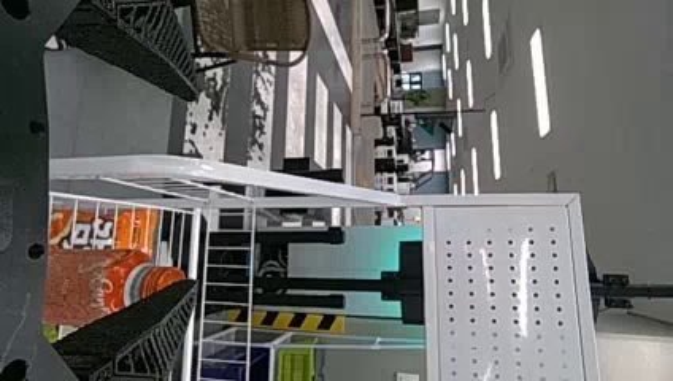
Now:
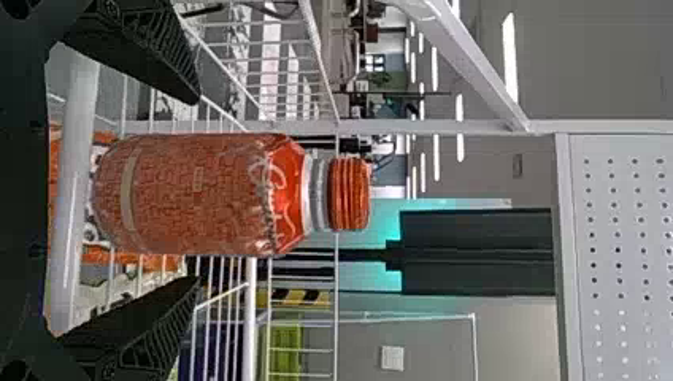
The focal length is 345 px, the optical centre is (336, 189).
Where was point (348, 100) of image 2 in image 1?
[381, 123]
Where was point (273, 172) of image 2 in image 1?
[105, 280]
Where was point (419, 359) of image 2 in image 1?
out of view
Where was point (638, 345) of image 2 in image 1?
out of view
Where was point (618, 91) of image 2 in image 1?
[648, 107]
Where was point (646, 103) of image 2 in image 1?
out of view
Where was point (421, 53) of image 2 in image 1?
[457, 69]
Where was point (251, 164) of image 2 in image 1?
[94, 276]
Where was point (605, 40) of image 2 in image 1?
[633, 54]
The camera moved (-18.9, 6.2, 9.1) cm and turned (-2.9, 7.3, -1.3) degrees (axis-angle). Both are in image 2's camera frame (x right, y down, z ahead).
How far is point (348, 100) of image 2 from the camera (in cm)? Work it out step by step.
Match in image 1: (381, 123)
Lens distortion: small
Without the rotation = (381, 123) rotated by (2.9, -7.3, 1.3) degrees = (339, 106)
Shift in x = 339 − 348 = -9 px, too small to triangulate
Depth ≈ 824.2 cm
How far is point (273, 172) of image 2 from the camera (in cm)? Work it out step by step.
Match in image 1: (105, 280)
Lens distortion: small
Without the rotation = (105, 280) rotated by (2.9, -7.3, 1.3) degrees = (36, 264)
Shift in x = 36 − 273 = -237 px
Pixels from centre = 36 − 336 = -300 px
Depth = (focal length × move right − pixels from centre × move ahead) / shift = (345 × (-18.9) − (-300) × 9.1) / (-237) = (-6520.5 − (-2730)) / (-237) = -3790.5 / (-237) = 16.0 cm
